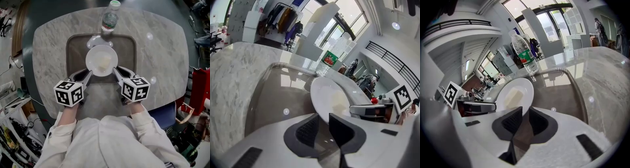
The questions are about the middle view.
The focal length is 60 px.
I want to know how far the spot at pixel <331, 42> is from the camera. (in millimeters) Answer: The spot at pixel <331, 42> sits about 2906 millimeters away.
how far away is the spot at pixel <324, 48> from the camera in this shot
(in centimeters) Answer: The depth is 306.1 centimeters.
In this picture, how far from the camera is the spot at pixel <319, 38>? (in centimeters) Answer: Looks like 262.9 centimeters.
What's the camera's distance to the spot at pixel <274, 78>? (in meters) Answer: I'd say 0.144 meters.
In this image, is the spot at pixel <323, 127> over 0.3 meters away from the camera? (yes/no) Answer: no
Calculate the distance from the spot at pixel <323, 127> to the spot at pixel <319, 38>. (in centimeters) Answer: Approximately 350.7 centimeters.
